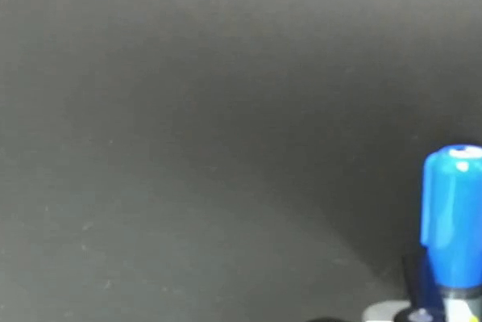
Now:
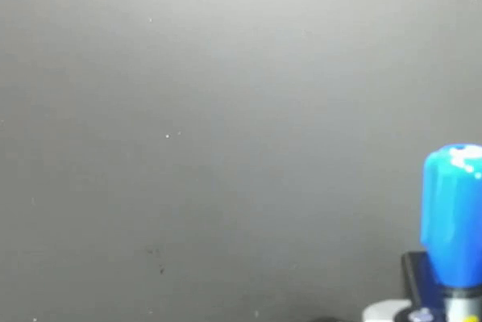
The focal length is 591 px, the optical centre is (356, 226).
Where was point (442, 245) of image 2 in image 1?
moved
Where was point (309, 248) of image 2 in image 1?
[139, 263]
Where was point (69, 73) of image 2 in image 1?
out of view
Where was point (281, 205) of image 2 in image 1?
[91, 173]
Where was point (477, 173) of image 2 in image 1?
moved
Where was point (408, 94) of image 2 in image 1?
[393, 4]
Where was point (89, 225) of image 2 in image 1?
out of view
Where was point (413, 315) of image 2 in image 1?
on the gripper
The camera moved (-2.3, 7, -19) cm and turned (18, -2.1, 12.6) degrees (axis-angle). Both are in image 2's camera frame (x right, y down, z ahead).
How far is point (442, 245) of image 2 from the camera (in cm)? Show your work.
Match in image 1: it moved, so can't triangulate
Estimated depth ~ 16.3 cm
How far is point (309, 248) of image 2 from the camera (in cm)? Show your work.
Match in image 1: (139, 263)
Lens distortion: small
Without the rotation = (139, 263) rotated by (-18, 2.1, -12.6) degrees = (181, 506)
Disparity in y = 506 - 248 = 258 px
Pixels from centre = 506 - 226 = 280 px
Depth = (focal length * move down - pixels from centre * move ahead) / disparity = (591 * 7 - 280 * (-19)) / 258 = (4137 - (-5320)) / 258 = 9457 / 258 = 36.7 cm
